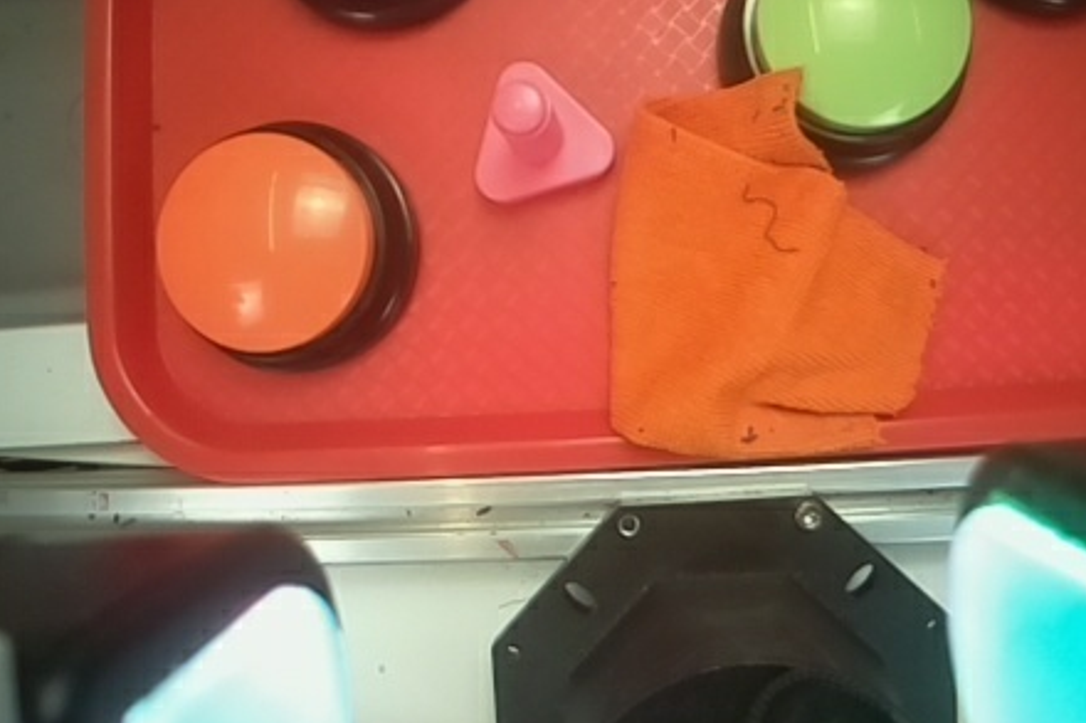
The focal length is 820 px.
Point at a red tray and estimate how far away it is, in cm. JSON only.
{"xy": [1069, 173], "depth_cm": 29.7}
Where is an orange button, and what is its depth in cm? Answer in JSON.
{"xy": [272, 240], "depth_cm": 25.4}
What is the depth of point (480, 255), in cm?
29.0
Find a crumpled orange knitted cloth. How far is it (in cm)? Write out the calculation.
Location: (746, 287)
Edge pixels: (777, 75), (777, 455)
Apparent size = 455 - 75 = 380 px
Real size ≈ 12.3 cm
Distance from the camera = focal length × real size / apparent size = 820 × 12.3 / 380 = 26.5 cm
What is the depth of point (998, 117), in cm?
29.6
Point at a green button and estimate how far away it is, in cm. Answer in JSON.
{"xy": [865, 20], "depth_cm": 26.1}
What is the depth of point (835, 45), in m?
0.262
